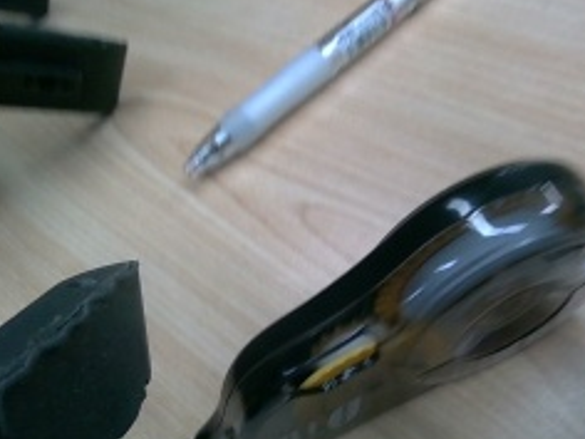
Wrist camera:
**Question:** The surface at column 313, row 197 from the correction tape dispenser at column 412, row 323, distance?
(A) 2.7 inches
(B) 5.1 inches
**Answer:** (A)

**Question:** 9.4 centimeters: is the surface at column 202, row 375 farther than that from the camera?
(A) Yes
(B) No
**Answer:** (A)

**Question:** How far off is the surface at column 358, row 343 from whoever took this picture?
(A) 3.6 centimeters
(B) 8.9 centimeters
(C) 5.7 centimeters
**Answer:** (B)

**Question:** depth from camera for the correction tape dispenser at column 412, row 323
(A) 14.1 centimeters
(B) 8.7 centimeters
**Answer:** (B)

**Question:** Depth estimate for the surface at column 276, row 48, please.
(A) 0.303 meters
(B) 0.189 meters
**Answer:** (B)

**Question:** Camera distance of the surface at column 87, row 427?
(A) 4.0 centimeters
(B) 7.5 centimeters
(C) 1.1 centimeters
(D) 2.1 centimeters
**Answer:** (B)

